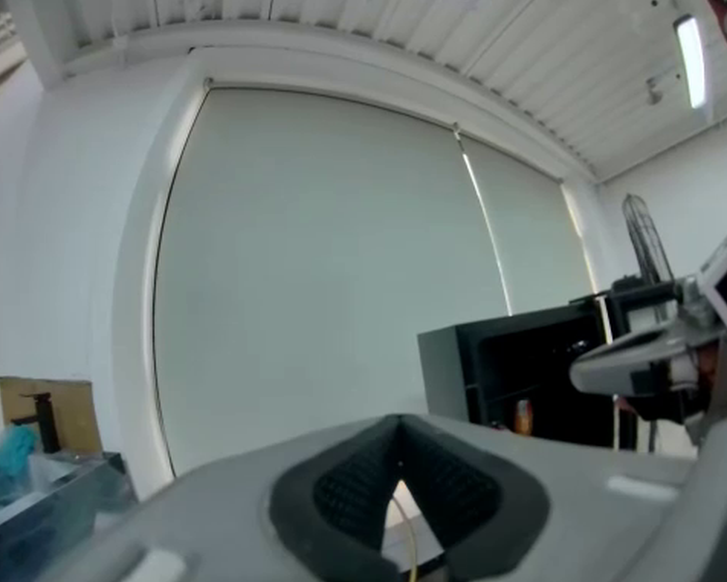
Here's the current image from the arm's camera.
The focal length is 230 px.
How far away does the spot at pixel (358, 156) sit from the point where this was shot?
1.150 metres.

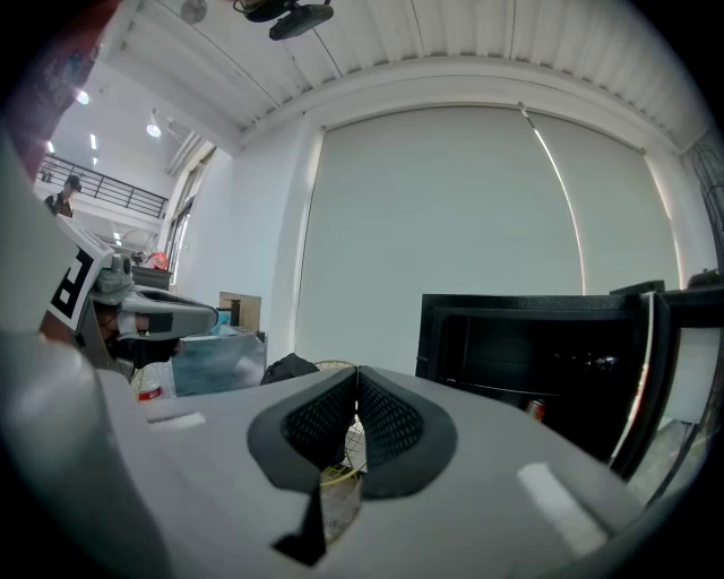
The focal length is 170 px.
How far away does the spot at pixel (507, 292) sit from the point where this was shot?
0.692 metres.

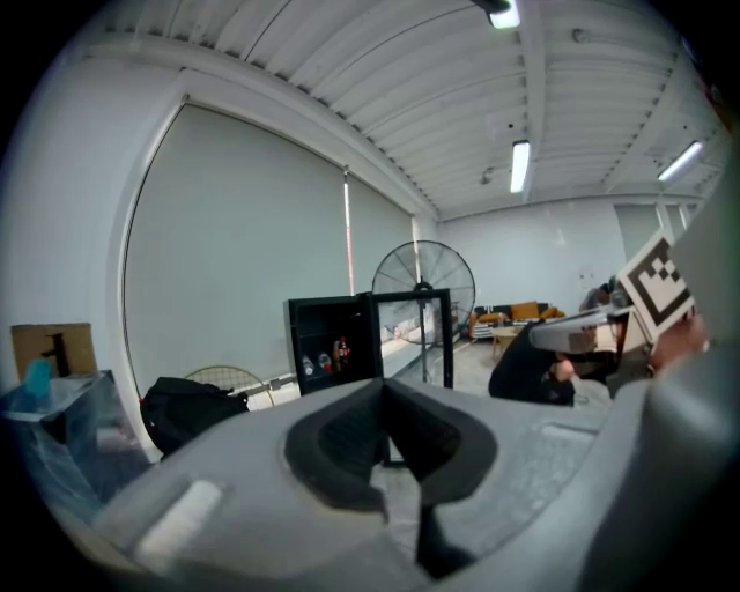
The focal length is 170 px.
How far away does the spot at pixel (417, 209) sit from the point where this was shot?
2.906 metres.

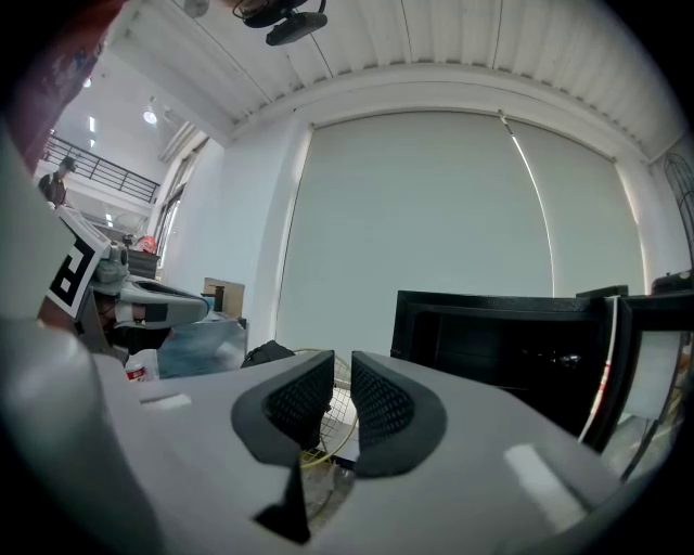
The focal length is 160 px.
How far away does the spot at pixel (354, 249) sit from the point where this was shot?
0.973 metres.

